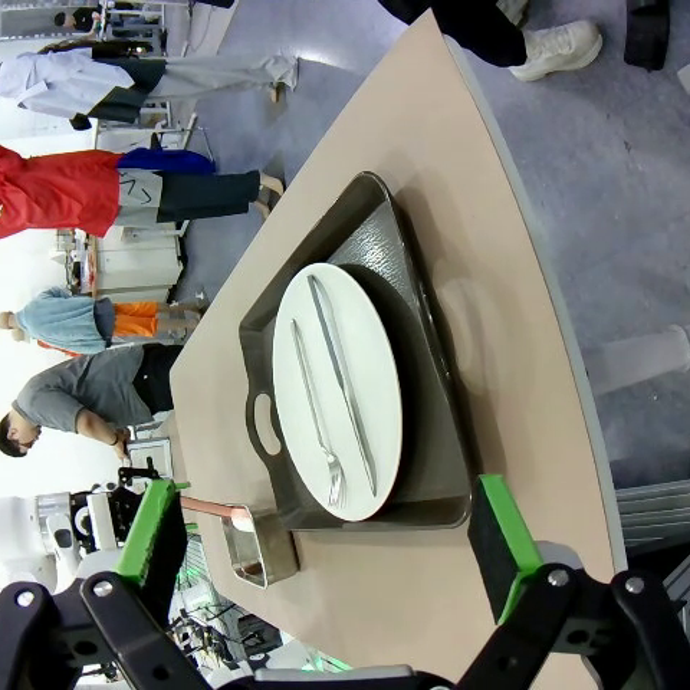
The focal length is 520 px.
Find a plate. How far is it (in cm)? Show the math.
Position in the image: (337, 387)
Endpoints: (318, 263), (357, 521)
Span in the image = √((357 - 318)² + (521 - 263)²) = 261 px
True span ≈ 25.7 cm
Depth = focal length · true span / span in the image = 520 · 25.7 / 261 = 51.2 cm
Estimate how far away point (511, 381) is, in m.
0.339
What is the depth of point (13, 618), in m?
0.077
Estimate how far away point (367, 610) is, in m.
0.542
